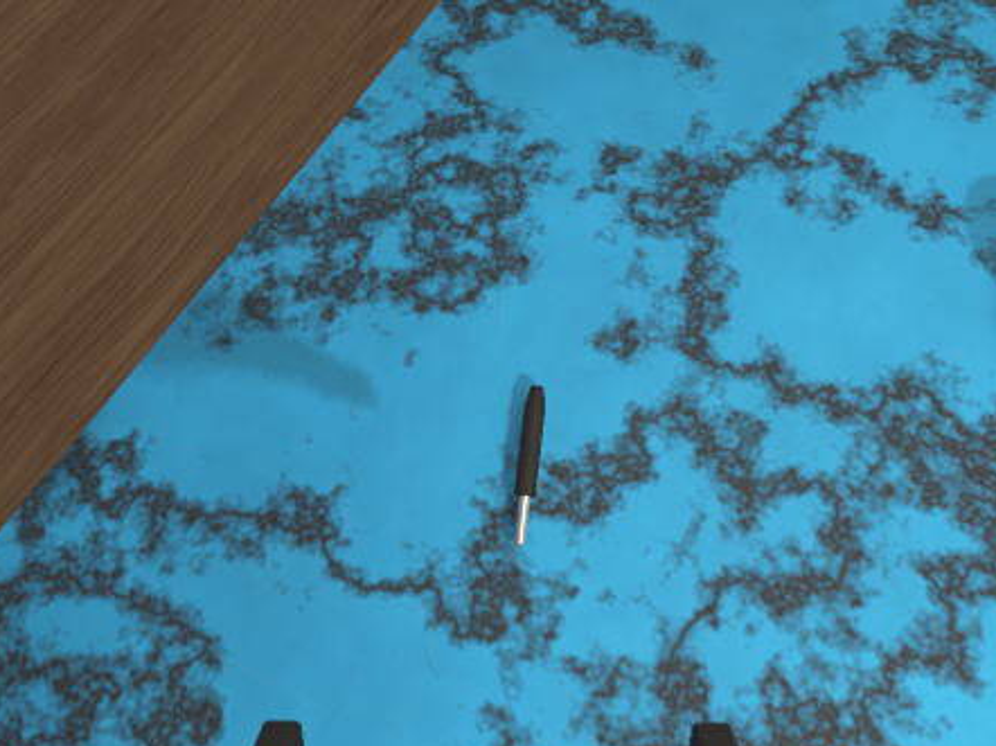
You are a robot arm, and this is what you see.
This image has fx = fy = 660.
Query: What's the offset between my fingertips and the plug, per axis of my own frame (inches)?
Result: right: 0.4 inches; up: 0.1 inches; forward: 4.7 inches
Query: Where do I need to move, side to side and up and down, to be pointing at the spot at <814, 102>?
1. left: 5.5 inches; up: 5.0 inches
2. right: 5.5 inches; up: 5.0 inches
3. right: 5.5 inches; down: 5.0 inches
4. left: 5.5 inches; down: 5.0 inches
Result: 2
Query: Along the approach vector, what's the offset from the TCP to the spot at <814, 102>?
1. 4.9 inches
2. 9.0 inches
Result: 2
